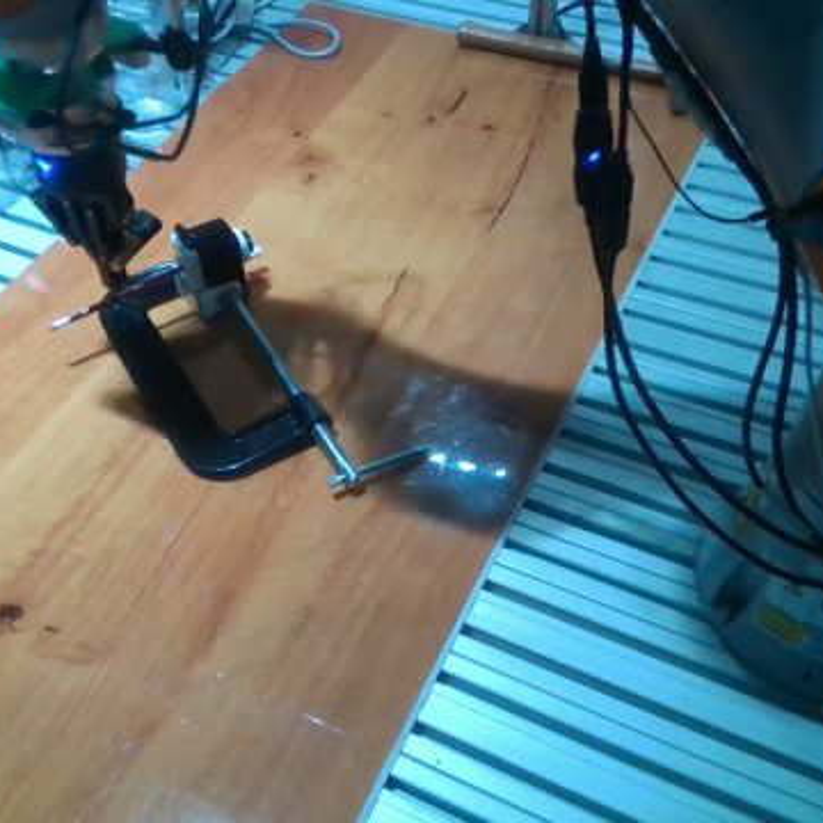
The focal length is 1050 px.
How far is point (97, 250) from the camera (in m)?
0.949
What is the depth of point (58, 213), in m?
0.934
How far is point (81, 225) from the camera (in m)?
0.918
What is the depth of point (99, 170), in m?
0.847
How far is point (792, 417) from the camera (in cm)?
71.1
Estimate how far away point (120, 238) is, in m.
0.942
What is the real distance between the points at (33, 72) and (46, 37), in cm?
3.3
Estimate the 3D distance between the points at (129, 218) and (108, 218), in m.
0.019
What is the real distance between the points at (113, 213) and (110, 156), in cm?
5.4
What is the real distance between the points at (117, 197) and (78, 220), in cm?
5.8
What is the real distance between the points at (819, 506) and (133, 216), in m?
0.580
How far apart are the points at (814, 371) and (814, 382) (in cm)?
0.9
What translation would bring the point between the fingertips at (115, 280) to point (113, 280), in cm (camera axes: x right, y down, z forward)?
0.3, 0.3, -2.0
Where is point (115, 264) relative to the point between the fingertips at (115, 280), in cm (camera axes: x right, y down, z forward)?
0.9, -1.0, -3.4
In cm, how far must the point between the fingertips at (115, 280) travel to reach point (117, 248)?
5.5
